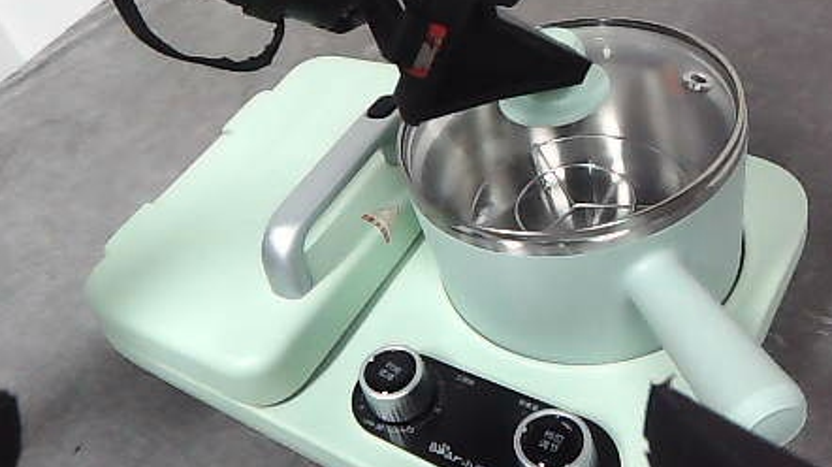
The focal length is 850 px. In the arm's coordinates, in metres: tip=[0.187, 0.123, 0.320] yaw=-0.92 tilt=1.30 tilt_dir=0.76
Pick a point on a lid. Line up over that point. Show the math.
Lid: at (599, 123)
Where the gripper would land: below the picture
Gap right in the picture ≈ 0.080 m
Gap up in the picture ≈ 0.262 m
Picture right, in the arm's axes = (cos(yaw), sin(yaw)) = (cos(-0.92), sin(-0.92)) = (0.606, -0.796)
Picture up, in the arm's axes = (-sin(yaw), cos(yaw)) = (0.796, 0.606)
Move = gap right × picture right + gap up × picture up = 0.080 × (0.606, -0.796) + 0.262 × (0.796, 0.606) = (0.257, 0.095) m
Target = tip + move = (0.187, 0.123) + (0.257, 0.095) = (0.444, 0.218) m
Distance to move = √(0.257² + 0.095²) = 0.274 m
Already lined up (within 0.02 m)? 0.274 ≥ 0.02, so no
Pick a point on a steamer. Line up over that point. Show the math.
Steamer: at (590, 260)
Where the gripper would land: below the picture
Gap right in the picture ≈ 0.056 m
Gap up in the picture ≈ 0.187 m
Picture right, in the arm's axes = (cos(yaw), sin(yaw)) = (cos(-0.92), sin(-0.92)) = (0.606, -0.796)
Picture up, in the arm's axes = (-sin(yaw), cos(yaw)) = (0.796, 0.606)
Move = gap right × picture right + gap up × picture up = 0.056 × (0.606, -0.796) + 0.187 × (0.796, 0.606) = (0.183, 0.069) m
Target = tip + move = (0.187, 0.123) + (0.183, 0.069) = (0.370, 0.192) m
Distance to move = √(0.183² + 0.069²) = 0.196 m
Already lined up (within 0.02 m)? 0.196 ≥ 0.02, so no
